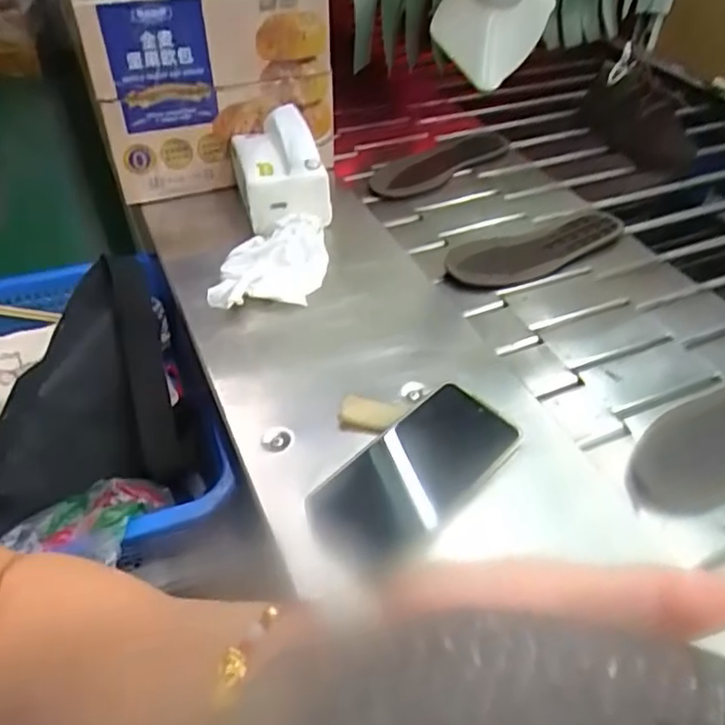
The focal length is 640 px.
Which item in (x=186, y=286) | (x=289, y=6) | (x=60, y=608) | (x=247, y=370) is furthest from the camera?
(x=186, y=286)

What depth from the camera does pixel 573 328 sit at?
0.690 metres

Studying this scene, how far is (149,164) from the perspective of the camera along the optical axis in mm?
764

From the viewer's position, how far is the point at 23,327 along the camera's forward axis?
763 mm

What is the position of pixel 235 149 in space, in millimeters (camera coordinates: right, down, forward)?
(-154, -258, 774)

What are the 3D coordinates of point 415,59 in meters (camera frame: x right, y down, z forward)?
(0.097, -0.561, 1.178)

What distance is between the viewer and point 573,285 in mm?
746

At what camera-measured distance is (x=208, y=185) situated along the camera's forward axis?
2.692 feet

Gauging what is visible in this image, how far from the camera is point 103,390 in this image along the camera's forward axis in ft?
1.856

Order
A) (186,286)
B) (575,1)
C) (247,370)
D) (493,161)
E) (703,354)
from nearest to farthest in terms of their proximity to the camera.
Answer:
(247,370), (703,354), (186,286), (493,161), (575,1)

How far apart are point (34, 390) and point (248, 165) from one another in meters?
0.330

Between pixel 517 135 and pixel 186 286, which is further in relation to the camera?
pixel 517 135

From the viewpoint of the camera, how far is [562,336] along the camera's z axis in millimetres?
679

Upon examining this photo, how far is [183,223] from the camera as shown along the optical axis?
2.628 ft

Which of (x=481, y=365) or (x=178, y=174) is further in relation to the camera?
(x=178, y=174)

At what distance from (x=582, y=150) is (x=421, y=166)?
11.48 inches

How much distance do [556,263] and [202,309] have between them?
1.387 feet

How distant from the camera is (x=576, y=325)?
696mm

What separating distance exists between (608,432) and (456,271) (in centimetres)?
26.4

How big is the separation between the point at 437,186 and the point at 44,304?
54.5 cm

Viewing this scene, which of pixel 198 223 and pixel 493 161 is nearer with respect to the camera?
pixel 198 223

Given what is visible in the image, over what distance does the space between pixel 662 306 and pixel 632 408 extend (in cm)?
18.3

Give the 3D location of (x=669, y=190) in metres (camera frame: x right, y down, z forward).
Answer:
(0.452, -0.254, 0.936)
